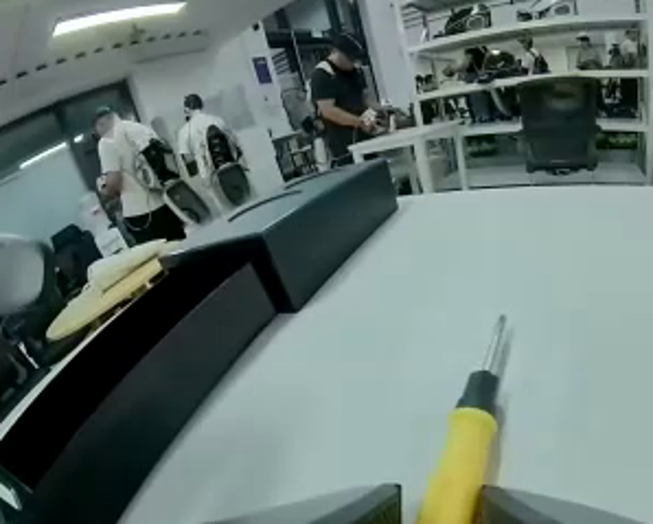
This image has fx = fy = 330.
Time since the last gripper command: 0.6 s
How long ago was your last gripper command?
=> Your last gripper command was 0.6 s ago.
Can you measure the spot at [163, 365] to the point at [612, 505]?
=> 9.0 in
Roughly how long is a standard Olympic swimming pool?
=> About 50 metres
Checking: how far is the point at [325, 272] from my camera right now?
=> 11.8 in
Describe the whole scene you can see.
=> You are looking across a white tabletop with a screwdriver between your gripper's fingers and a long dark box-like object to the left. Behind it is a bright room where three people are standing, two of them in white tops and one in dark clothes. There are also chairs, a white table and white shelves full of equipment in the background.
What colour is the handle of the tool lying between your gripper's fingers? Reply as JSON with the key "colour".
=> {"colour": "yellow"}
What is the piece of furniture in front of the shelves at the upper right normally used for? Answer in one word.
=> Sitting
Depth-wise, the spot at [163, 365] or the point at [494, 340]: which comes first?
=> The point at [494, 340]
